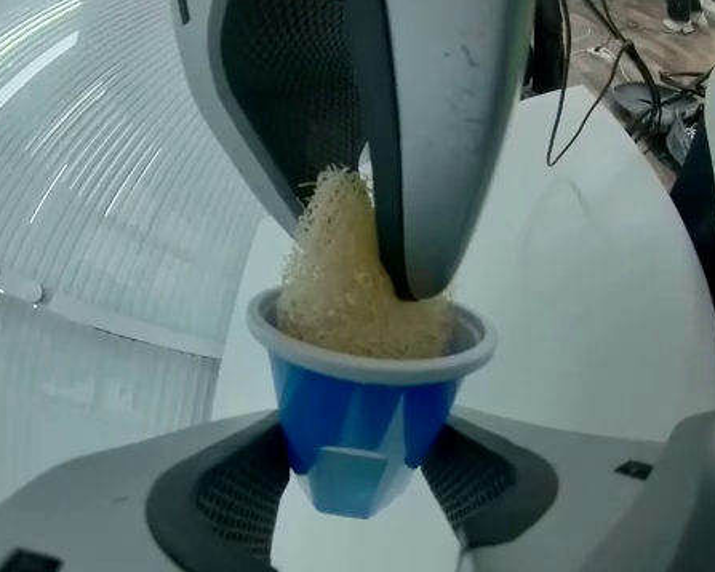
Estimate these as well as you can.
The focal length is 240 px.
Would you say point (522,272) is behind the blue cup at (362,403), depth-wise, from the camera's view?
Yes
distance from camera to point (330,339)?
About 6.0 cm
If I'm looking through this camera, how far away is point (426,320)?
About 6.5 cm
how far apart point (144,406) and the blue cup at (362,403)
About 45.1 cm
